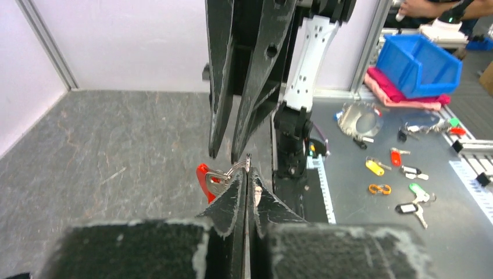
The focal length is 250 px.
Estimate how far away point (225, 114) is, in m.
0.185
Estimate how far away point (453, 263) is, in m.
0.473
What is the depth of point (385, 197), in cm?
57.7
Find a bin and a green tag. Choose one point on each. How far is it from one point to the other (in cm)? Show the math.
Bin: pixel (401, 62), depth ≈ 80.6 cm
Green tag: pixel (454, 121), depth ≈ 77.3 cm
Offset across the image ≈ 24.2 cm
Depth offset = 80.6 − 77.3 = 3.3 cm
Straight-line distance = √(offset across the image² + depth offset²) = √(24.2² + 3.3²) = 24.4 cm
